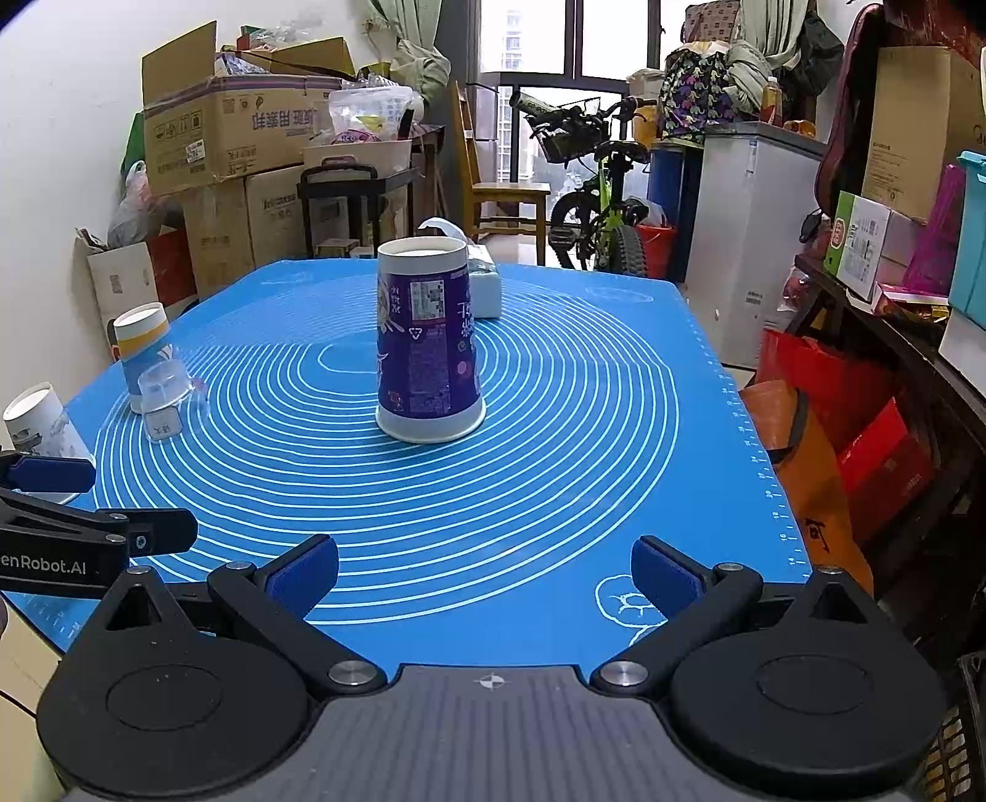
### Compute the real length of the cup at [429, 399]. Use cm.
Approximately 13.6 centimeters

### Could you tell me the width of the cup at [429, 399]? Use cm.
Approximately 6.1 centimeters

